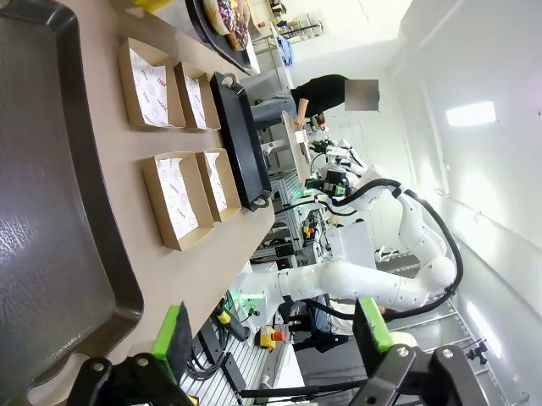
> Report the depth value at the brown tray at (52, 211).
24.7 centimeters.
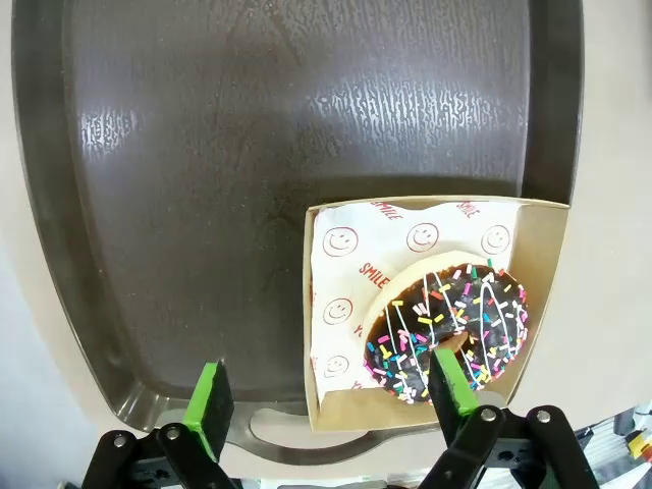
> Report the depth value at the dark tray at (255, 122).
16.7 centimeters.
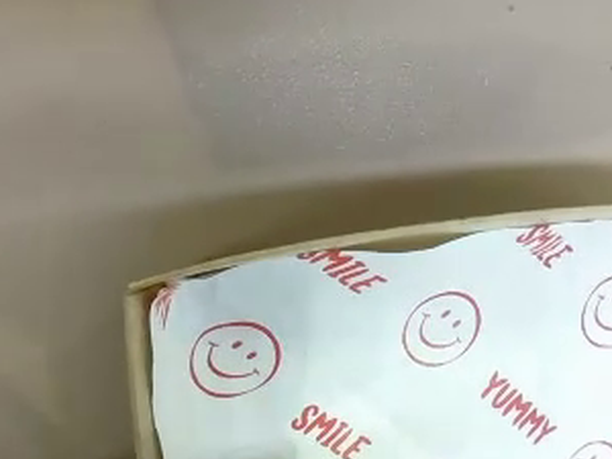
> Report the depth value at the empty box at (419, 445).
16.3 centimeters.
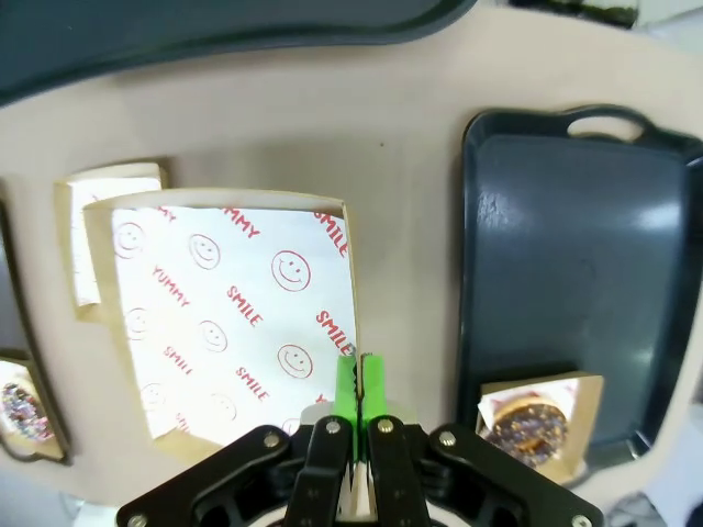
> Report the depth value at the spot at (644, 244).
32.5 centimeters.
